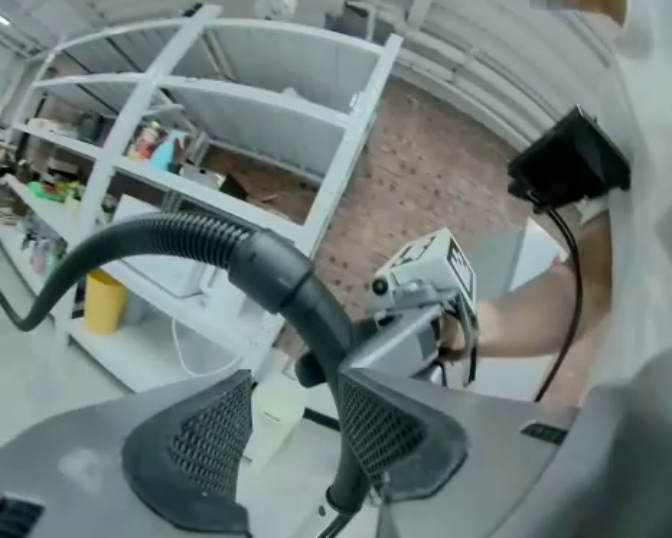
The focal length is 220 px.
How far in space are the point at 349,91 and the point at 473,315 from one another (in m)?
1.253

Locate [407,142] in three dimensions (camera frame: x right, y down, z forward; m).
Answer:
(0.511, -0.852, 1.365)

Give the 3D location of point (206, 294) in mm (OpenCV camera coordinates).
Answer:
(-470, 99, 708)

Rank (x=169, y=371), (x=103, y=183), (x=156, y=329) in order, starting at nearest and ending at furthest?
(x=103, y=183) → (x=169, y=371) → (x=156, y=329)

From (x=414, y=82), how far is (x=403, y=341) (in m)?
1.982

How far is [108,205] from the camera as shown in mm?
899

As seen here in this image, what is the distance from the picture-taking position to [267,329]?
65.2cm

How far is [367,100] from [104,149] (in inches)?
44.14

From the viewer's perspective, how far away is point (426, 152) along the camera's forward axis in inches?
54.27

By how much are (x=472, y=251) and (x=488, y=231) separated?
202mm

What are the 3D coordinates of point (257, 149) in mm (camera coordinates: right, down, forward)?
(-455, -736, 1161)

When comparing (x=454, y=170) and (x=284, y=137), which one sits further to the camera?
(x=454, y=170)

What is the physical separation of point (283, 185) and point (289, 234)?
0.788 meters

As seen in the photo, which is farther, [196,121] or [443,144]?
[443,144]

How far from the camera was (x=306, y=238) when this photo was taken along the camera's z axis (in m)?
0.656

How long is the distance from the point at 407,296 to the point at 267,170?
1.352 metres

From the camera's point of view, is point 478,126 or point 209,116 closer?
point 209,116

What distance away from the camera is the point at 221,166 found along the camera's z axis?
4.057 ft

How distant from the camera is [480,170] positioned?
55.74 inches

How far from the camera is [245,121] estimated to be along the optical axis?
2.829ft

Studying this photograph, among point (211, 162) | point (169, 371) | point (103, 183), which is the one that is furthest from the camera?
point (211, 162)

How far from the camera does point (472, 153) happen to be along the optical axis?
140.9 centimetres

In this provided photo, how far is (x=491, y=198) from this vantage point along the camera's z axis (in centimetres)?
142.2
